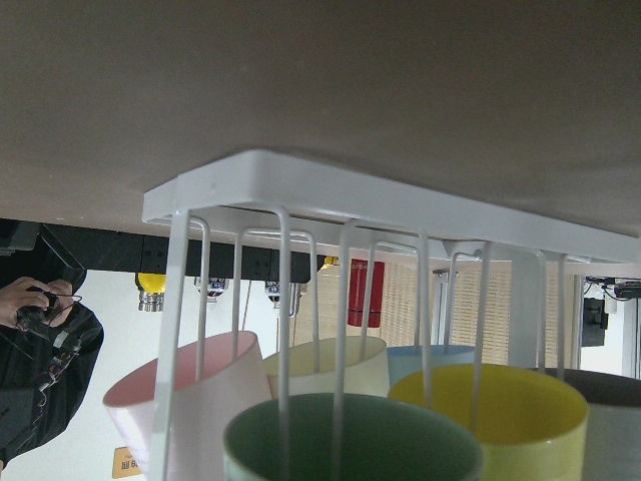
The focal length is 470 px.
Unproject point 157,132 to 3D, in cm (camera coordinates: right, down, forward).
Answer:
(-4.2, -2.8, 12.0)

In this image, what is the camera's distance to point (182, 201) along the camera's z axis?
0.169 m

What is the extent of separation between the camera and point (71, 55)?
78 millimetres

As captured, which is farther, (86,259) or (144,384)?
(86,259)

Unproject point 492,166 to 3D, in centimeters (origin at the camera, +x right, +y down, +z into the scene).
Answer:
(4.6, -2.1, 12.6)

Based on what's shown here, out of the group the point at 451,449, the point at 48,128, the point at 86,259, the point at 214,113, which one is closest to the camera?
the point at 214,113

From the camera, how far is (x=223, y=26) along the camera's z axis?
0.064m

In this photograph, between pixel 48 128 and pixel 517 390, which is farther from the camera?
pixel 517 390

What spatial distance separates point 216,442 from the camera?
0.652ft

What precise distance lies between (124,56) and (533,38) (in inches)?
2.44

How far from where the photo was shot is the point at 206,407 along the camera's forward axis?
196 mm

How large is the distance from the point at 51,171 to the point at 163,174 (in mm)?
51

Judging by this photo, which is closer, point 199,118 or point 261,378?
point 199,118

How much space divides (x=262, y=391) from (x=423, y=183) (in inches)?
5.00

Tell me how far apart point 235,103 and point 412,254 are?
256 millimetres

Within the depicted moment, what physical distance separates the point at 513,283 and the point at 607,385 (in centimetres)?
9.2

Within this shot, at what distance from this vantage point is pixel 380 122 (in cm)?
9.9

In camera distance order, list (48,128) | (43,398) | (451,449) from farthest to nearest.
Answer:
1. (43,398)
2. (451,449)
3. (48,128)

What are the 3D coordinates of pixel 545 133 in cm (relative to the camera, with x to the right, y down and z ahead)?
(4.7, -2.3, 9.7)

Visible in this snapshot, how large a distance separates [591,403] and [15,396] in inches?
44.16

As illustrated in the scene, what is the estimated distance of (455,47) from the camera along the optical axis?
65 mm

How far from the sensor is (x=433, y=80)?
0.249ft

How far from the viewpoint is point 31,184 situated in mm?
232
